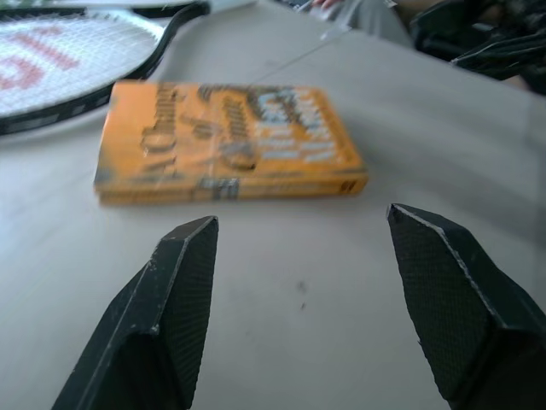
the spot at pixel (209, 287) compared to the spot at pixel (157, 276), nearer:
the spot at pixel (157, 276)
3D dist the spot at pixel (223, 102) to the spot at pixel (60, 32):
27 cm
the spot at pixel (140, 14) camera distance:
48 cm
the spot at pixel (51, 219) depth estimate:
22 cm
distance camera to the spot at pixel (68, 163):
27 cm
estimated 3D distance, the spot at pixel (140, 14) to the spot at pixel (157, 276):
53 cm
